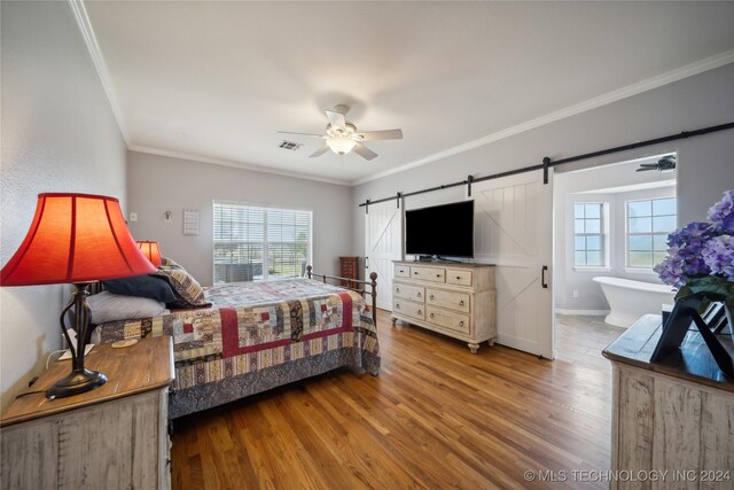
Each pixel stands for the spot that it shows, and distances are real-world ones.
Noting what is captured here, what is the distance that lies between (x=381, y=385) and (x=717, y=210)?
2.33 m

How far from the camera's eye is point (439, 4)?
156cm

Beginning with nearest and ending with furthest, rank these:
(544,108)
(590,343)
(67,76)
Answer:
(67,76) < (544,108) < (590,343)

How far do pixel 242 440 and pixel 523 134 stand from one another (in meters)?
3.97

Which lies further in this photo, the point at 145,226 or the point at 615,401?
the point at 145,226

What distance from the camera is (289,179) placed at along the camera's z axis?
5.15 m

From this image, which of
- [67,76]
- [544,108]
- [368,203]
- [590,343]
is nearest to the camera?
[67,76]

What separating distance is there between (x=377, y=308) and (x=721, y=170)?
4.53 meters

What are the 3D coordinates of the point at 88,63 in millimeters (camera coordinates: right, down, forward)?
(-1933, -1259, 1866)

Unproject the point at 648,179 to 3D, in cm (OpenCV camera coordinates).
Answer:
(433, -101, 413)

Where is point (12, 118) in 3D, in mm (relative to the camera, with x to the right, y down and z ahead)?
(-1315, -468, 995)

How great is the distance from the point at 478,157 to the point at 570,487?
10.9 feet

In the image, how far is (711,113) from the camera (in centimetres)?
208

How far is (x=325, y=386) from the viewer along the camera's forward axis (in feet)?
7.98

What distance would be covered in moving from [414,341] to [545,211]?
219 cm

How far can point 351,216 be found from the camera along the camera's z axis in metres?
6.00

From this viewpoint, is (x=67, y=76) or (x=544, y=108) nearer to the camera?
(x=67, y=76)

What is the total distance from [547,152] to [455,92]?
135 cm

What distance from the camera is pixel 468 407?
82.7 inches

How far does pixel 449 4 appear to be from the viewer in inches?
61.3

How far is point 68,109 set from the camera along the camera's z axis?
5.01 ft

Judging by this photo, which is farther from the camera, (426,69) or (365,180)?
(365,180)

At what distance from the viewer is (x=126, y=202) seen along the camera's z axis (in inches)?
144
